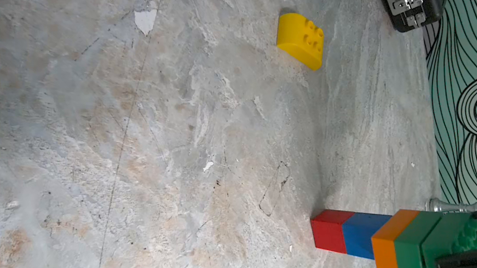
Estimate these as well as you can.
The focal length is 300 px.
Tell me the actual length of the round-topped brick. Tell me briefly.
Around 55mm, longest side.
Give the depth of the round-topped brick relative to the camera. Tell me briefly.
Close to 302mm.
